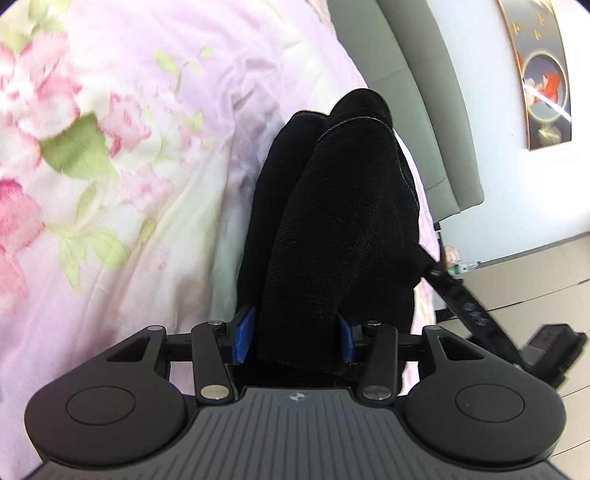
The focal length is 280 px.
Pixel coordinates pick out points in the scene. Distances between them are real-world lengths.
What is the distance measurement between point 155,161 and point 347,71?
762mm

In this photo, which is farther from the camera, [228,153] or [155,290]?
[228,153]

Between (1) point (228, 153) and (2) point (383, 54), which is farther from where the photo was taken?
(2) point (383, 54)

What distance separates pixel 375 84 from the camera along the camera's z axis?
3.298 ft

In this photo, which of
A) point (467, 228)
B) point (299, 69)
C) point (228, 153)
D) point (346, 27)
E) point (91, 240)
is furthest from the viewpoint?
point (467, 228)

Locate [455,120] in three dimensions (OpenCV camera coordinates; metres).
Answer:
(0.828, -0.638, 1.132)

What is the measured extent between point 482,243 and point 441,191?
0.894m

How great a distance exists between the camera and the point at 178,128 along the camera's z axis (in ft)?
0.509

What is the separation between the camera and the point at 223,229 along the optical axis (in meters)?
0.177

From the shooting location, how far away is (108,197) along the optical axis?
0.111 metres

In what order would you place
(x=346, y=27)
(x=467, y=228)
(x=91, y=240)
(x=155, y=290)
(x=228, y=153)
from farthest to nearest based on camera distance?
(x=467, y=228) > (x=346, y=27) > (x=228, y=153) > (x=155, y=290) > (x=91, y=240)

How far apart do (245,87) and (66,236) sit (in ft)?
0.707

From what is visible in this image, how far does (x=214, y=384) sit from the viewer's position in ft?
0.205

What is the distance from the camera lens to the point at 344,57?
69.7 cm

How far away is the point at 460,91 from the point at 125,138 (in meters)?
1.490

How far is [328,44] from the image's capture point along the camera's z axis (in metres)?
0.615

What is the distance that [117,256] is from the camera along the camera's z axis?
10.5 centimetres

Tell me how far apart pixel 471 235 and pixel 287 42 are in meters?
2.038

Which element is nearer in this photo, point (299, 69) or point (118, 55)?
point (118, 55)

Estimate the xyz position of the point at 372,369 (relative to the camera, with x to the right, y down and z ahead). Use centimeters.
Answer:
(2.2, 3.5, 6.9)

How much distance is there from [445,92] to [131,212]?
1430 mm

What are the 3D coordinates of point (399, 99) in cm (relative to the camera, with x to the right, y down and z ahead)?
(47.6, -65.8, 105.6)

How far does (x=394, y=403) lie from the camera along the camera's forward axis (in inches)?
2.23
